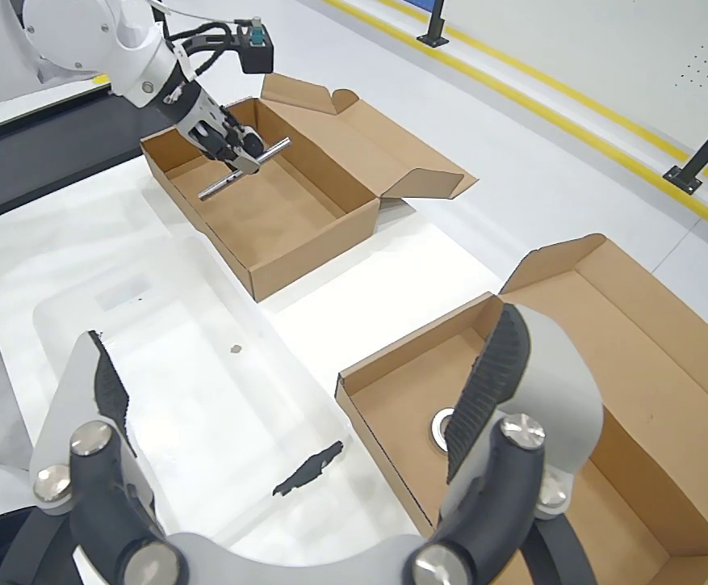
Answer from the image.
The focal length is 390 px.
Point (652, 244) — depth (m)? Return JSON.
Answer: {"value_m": 1.50}
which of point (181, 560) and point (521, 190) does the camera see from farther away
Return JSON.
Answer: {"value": "point (521, 190)"}
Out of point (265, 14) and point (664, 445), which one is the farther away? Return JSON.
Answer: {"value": "point (265, 14)"}
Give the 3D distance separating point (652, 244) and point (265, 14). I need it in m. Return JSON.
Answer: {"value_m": 2.36}
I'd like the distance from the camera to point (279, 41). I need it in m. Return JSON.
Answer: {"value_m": 2.08}
